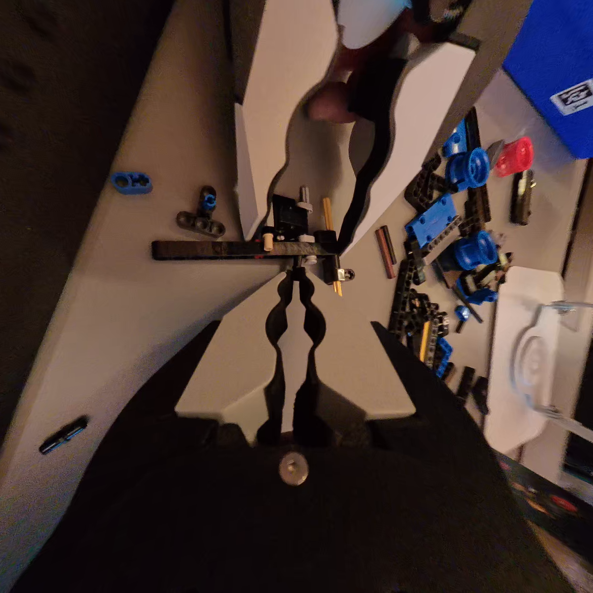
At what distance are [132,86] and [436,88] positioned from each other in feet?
0.425

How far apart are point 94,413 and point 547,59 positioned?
0.437 meters

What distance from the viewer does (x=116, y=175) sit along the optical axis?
0.109 metres

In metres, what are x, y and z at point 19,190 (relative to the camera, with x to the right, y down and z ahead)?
(-0.097, -0.037, 0.087)

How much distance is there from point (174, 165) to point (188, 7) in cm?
7.7

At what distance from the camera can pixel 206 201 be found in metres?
0.111

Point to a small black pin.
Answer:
(296, 264)

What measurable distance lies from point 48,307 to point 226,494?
0.112 meters

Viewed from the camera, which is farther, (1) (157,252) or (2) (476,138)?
(2) (476,138)

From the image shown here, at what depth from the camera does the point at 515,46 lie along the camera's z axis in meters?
0.224

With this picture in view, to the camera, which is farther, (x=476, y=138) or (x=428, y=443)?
(x=476, y=138)

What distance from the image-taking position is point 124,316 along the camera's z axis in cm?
12.0

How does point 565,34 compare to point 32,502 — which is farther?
point 565,34

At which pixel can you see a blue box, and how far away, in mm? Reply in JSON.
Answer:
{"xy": [552, 64], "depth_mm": 231}

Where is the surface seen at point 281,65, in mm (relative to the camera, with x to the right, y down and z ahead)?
(-5, -80, 86)

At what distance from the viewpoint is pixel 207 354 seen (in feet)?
0.261

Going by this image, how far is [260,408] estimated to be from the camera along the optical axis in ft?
0.229

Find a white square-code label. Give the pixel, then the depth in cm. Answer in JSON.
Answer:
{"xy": [574, 98], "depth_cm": 25.8}

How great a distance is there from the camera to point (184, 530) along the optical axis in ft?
0.136

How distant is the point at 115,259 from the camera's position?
11.7cm
